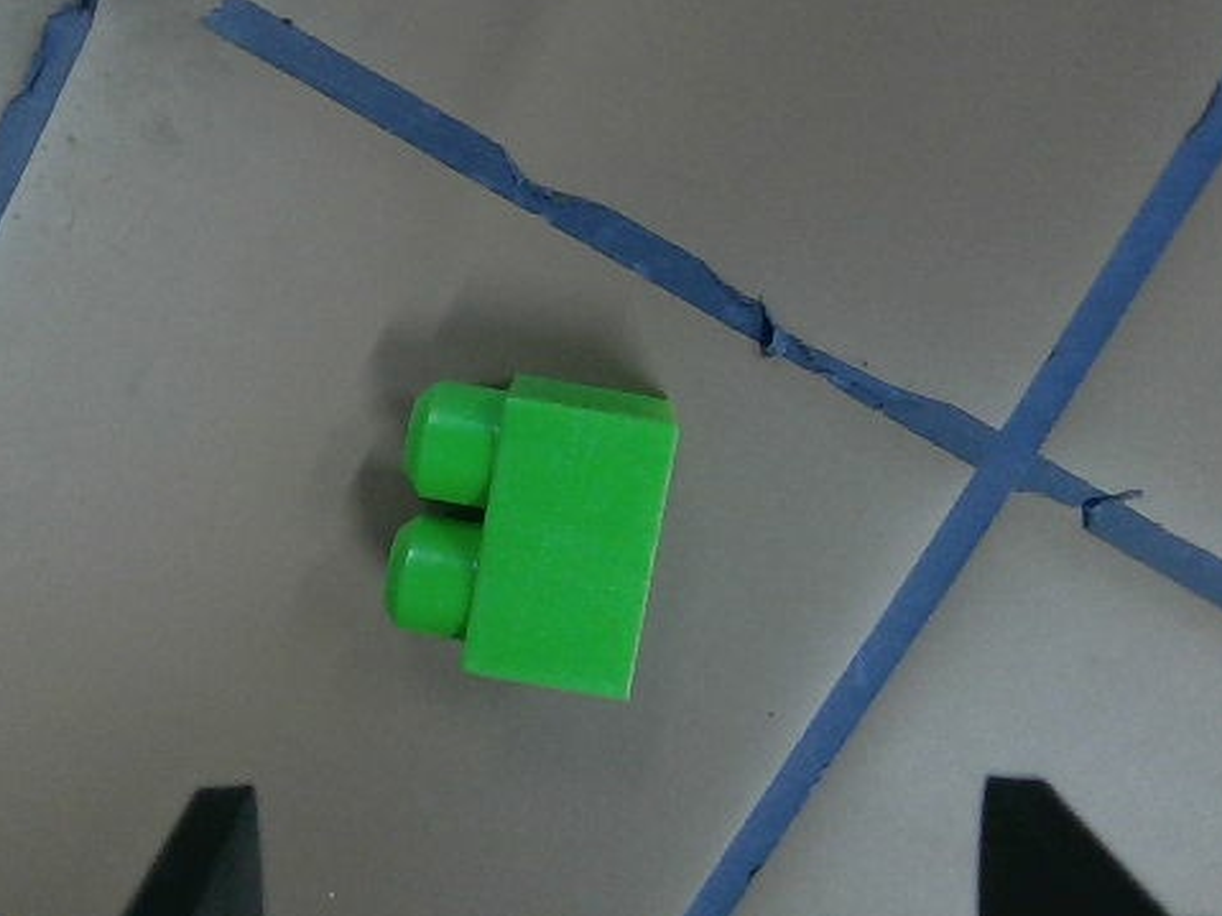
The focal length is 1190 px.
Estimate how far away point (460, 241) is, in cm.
27.7
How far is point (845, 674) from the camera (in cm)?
28.9
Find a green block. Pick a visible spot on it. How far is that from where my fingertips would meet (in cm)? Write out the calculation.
Where the fingertips would meet: pixel (612, 809), depth ≈ 16.0 cm
Green block: pixel (539, 585), depth ≈ 25.4 cm
Ahead = object depth - fingertip depth = 25.4 - 16.0 = 9.4 cm
Right of the fingertips ≈ -0.9 cm
Down from the fingertips ≈ -1.4 cm
Distance = sqrt(ahead^2 + right^2 + down^2) = sqrt(9.4^2 + (-0.9)^2 + (-1.4)^2) = 9.5 cm
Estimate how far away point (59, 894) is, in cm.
31.0
